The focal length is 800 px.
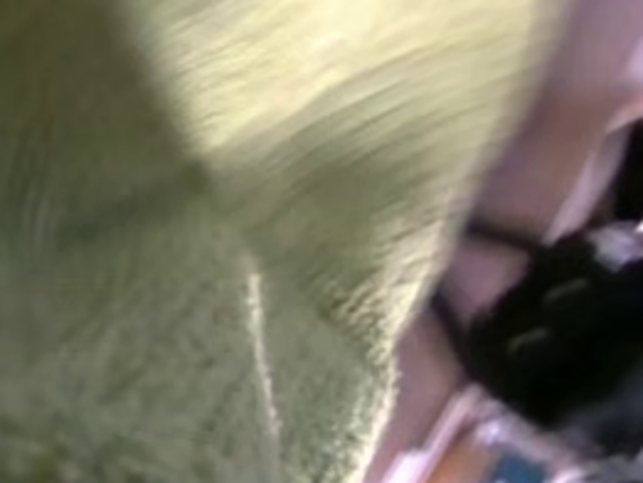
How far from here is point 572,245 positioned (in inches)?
11.27

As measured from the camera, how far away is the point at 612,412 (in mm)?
264

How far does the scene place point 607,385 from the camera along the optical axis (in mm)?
265

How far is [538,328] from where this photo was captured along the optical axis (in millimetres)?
280

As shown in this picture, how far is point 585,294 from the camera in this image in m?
0.280

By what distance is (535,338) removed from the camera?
279 millimetres
